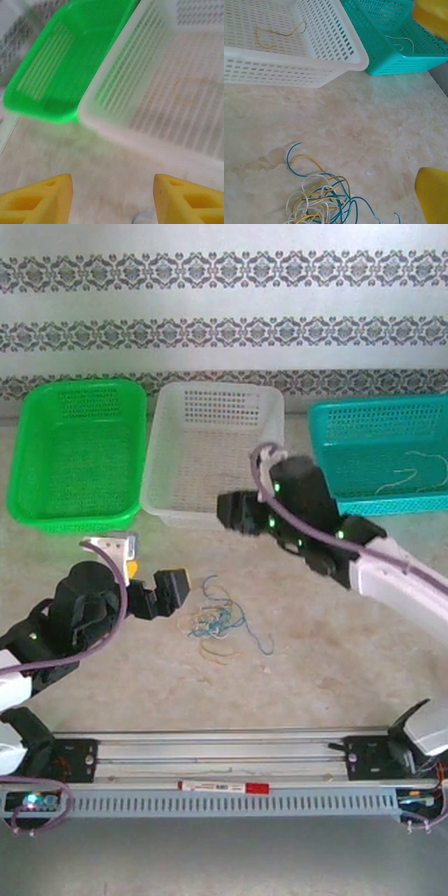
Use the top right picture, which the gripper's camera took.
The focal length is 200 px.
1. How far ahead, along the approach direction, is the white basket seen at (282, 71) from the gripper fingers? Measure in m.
0.206 m
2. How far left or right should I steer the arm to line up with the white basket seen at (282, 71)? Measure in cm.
4.8 cm to the left
